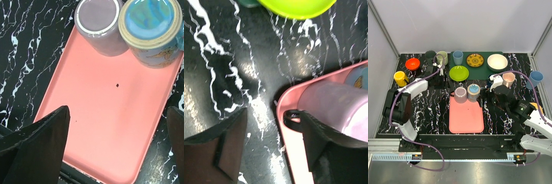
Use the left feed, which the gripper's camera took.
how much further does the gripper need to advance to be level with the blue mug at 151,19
About 146 millimetres along the axis.
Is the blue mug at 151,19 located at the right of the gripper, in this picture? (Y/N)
Y
